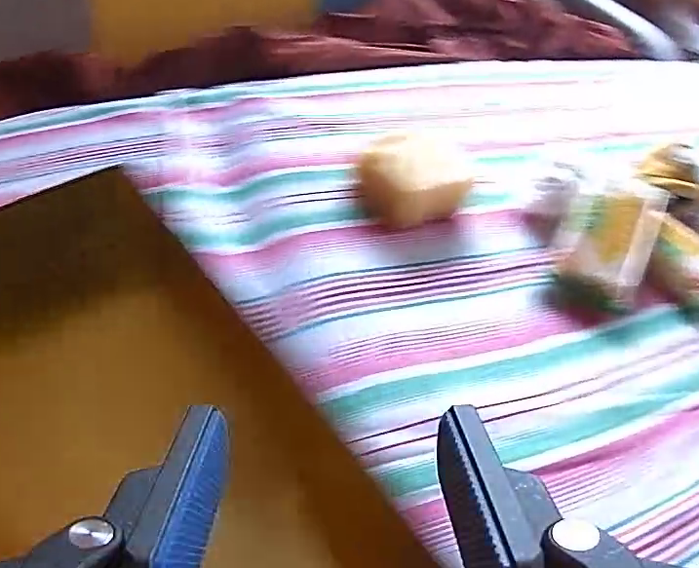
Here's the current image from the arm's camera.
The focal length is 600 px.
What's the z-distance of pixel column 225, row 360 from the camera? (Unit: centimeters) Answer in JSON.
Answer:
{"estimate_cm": 28.1}
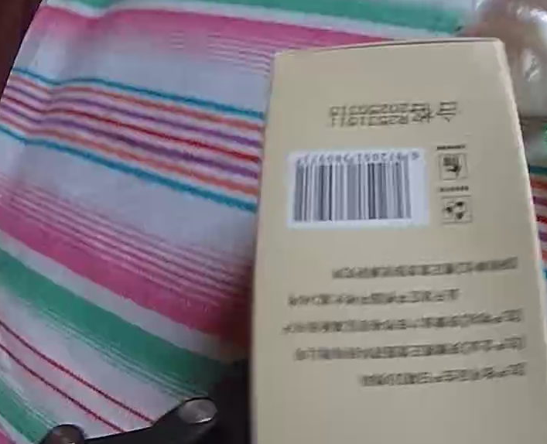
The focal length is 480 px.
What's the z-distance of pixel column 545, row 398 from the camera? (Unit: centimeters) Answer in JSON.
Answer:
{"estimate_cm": 6.5}
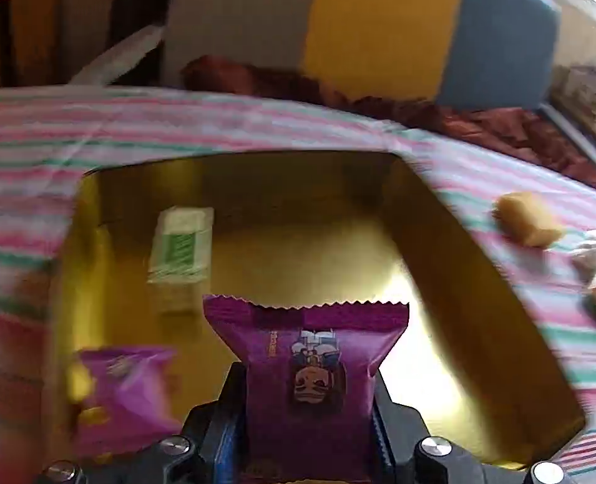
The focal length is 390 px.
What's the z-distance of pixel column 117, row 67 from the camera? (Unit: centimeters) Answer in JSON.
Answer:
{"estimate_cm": 64.7}
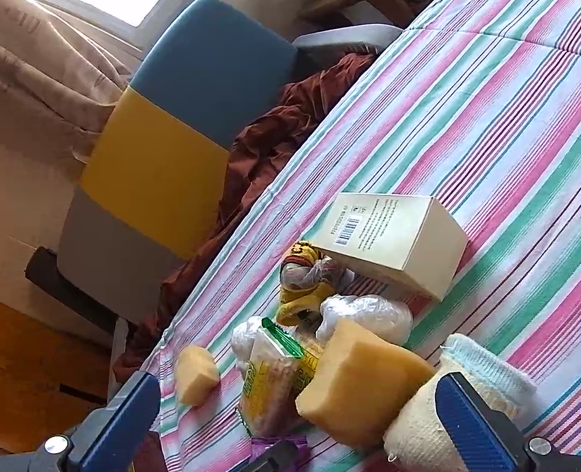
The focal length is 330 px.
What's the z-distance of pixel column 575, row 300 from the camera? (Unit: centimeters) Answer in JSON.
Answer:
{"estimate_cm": 12.8}
